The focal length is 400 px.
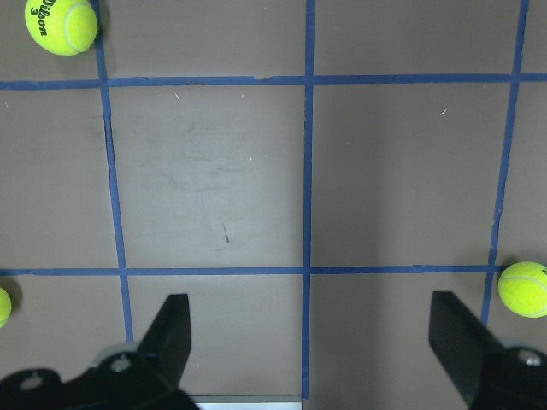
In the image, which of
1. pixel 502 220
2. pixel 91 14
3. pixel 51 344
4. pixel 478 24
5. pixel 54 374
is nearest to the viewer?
pixel 54 374

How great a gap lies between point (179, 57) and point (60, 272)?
317mm

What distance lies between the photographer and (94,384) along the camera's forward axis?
0.302ft

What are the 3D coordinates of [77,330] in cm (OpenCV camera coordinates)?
(-27.7, 17.3, 54.3)

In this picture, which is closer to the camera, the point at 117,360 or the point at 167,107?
the point at 117,360

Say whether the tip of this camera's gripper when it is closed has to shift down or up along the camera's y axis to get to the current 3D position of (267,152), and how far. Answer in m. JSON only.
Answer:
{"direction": "up", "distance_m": 0.100}

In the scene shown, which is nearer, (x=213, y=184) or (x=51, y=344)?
(x=213, y=184)

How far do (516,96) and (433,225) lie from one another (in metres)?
0.178

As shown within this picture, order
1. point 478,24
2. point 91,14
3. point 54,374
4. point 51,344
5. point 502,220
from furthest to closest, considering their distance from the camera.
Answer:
point 51,344 → point 502,220 → point 478,24 → point 91,14 → point 54,374

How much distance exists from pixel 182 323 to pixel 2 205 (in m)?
0.486

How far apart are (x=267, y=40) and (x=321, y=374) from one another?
44.3 cm

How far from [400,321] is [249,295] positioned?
205 millimetres

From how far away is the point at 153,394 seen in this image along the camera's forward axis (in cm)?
8.2

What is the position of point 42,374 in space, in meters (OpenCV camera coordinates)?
(-0.057, 0.041, 0.095)

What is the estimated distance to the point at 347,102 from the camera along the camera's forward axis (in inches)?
18.49

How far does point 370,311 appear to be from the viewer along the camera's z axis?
535 mm

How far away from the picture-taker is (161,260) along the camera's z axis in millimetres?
518

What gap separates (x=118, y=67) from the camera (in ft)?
1.512

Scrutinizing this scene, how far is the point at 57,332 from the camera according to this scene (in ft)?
1.785

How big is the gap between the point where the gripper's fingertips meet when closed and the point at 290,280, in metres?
0.370

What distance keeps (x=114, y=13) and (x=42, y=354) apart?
0.459m

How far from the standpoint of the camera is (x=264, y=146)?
48.2cm

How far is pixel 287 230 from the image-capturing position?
1.665 feet

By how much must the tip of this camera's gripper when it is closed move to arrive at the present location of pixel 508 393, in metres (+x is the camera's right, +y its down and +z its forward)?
(0.035, 0.000, -0.078)

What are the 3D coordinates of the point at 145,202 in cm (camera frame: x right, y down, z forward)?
(-16.8, -0.1, 49.9)

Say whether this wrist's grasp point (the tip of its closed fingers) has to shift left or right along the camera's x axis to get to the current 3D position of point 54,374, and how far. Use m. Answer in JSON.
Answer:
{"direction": "left", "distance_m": 0.067}

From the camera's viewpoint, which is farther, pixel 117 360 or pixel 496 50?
pixel 496 50
